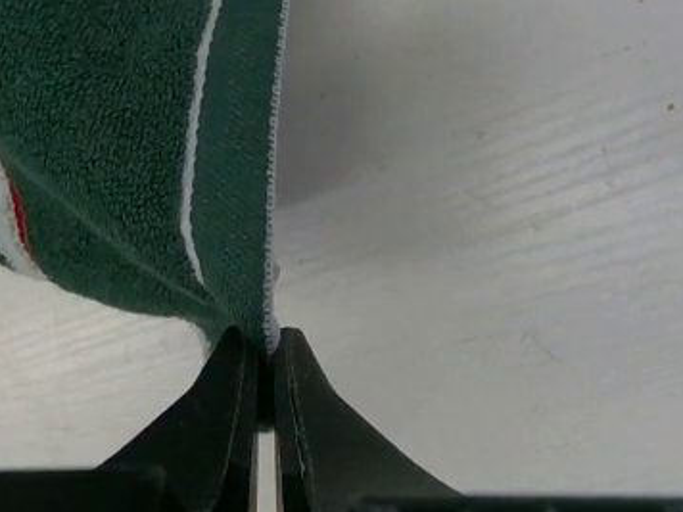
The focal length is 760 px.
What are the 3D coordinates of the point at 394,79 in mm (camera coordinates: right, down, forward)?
(14, -49, 212)

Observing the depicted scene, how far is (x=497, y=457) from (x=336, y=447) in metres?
0.174

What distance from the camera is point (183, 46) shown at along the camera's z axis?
195 millimetres

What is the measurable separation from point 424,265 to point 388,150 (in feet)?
0.120

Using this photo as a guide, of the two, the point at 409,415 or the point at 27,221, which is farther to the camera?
the point at 409,415

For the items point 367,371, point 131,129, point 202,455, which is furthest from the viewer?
point 367,371

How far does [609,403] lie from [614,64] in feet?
0.333

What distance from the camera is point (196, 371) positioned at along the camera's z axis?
0.810 feet

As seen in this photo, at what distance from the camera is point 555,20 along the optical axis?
204 mm

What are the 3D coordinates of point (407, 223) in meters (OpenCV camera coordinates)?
(0.019, -0.010, 0.225)

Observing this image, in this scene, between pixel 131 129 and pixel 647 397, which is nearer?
pixel 131 129

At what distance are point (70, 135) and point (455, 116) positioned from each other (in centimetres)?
10.6

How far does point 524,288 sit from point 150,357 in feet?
0.397

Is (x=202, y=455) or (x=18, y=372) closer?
(x=202, y=455)

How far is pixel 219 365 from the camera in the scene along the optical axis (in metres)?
0.118

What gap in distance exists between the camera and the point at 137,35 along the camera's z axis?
195 millimetres

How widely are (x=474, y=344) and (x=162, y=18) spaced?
0.432 feet

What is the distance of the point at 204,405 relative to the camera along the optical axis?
0.100m

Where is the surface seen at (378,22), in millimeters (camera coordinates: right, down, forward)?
(10, -64, 208)

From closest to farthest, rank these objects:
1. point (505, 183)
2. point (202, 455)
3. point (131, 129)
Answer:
point (202, 455) < point (131, 129) < point (505, 183)

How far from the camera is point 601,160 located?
0.704ft

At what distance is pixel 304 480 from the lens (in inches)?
2.97

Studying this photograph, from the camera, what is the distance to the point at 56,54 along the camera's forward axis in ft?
0.642
